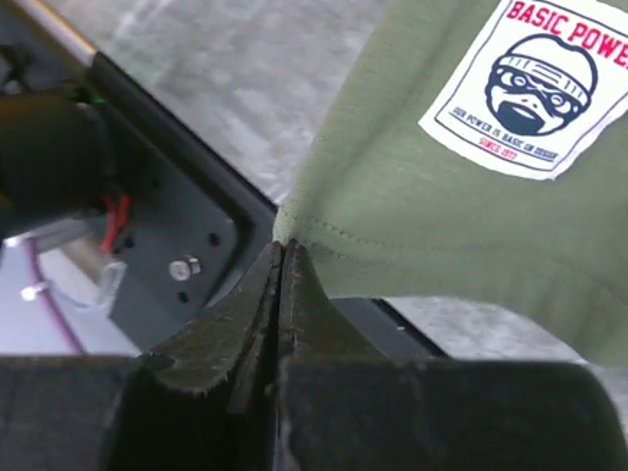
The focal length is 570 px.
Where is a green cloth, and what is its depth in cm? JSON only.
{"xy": [625, 255], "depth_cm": 17.0}
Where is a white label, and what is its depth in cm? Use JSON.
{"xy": [558, 62], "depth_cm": 16.2}
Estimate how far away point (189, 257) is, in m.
0.26
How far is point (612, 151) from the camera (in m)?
0.16
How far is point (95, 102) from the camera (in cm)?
27.0
